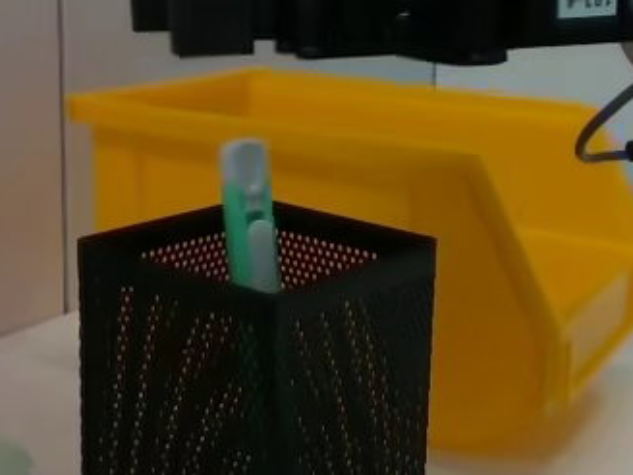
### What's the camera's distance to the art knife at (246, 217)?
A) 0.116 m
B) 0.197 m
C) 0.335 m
C

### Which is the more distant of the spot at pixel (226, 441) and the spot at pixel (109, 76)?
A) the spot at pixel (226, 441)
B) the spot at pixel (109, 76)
B

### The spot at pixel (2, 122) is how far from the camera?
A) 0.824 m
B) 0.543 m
B

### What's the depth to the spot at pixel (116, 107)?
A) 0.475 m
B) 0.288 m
A

